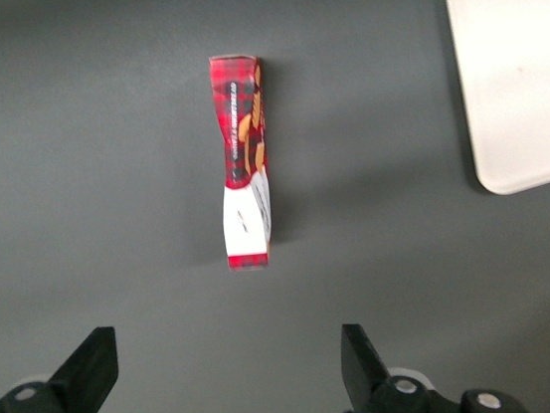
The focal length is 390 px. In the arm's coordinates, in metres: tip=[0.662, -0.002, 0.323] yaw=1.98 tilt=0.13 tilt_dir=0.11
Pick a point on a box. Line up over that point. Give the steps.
Box: at (244, 159)
Going straight down, the gripper lands at: (249, 193)
Error right in the image ≈ -0.005 m
Error up in the image ≈ 0.032 m
Image right, in the arm's axes = (cos(yaw), sin(yaw)) = (cos(1.98), sin(1.98)) = (-0.398, 0.917)
Image up, in the arm's axes = (-sin(yaw), cos(yaw)) = (-0.917, -0.398)
Move = error right × image right + error up × image up = -0.005 × (-0.398, 0.917) + 0.032 × (-0.917, -0.398) = (-0.027, -0.017) m
Target = tip + move = (0.662, -0.002) + (-0.027, -0.017) = (0.635, -0.019) m
Distance to move = √((-0.027)² + (-0.017)²) = 0.032 m
Lined up before moving (within 0.02 m)? 0.032 ≥ 0.02, so no
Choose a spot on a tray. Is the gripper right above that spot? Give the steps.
Tray: at (515, 70)
Going straight down, the gripper lands at: (249, 193)
Error right in the image ≈ 0.292 m
Error up in the image ≈ 0.115 m
Image right, in the arm's axes = (cos(yaw), sin(yaw)) = (cos(1.98), sin(1.98)) = (-0.398, 0.917)
Image up, in the arm's axes = (-sin(yaw), cos(yaw)) = (-0.917, -0.398)
Move = error right × image right + error up × image up = 0.292 × (-0.398, 0.917) + 0.115 × (-0.917, -0.398) = (-0.222, 0.222) m
Target = tip + move = (0.662, -0.002) + (-0.222, 0.222) = (0.440, 0.220) m
Distance to move = √((-0.222)² + 0.222²) = 0.314 m
Lined up (within 0.02 m)? 0.314 ≥ 0.02, so no
